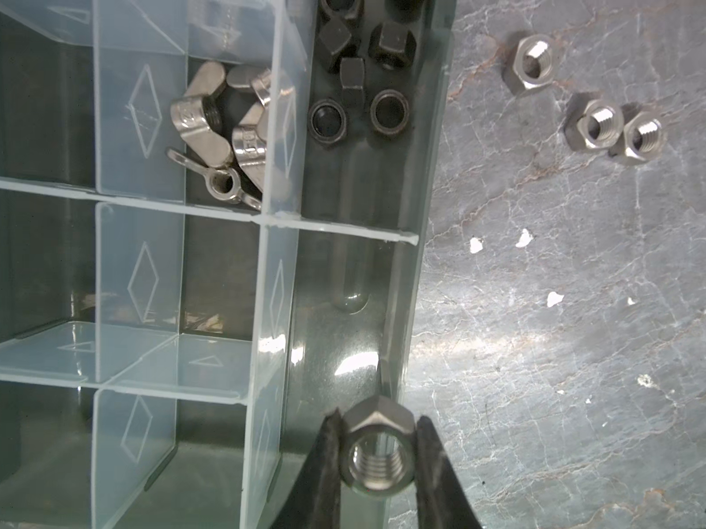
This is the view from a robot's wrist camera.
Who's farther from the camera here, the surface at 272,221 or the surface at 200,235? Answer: When the surface at 272,221 and the surface at 200,235 are compared by camera distance, the farther is the surface at 200,235.
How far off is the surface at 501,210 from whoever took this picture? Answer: The distance from the camera to the surface at 501,210 is 167 millimetres.
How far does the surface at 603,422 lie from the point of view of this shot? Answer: The depth at the surface at 603,422 is 184 millimetres.
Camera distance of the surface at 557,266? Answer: The estimated depth of the surface at 557,266 from the camera is 170 millimetres.
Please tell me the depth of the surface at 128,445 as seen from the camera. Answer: Measured from the camera, the surface at 128,445 is 154 millimetres away.
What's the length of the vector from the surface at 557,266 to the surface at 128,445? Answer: distance from the surface at 557,266 to the surface at 128,445 is roughly 247 millimetres
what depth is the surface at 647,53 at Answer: The distance between the lens and the surface at 647,53 is 150 millimetres.
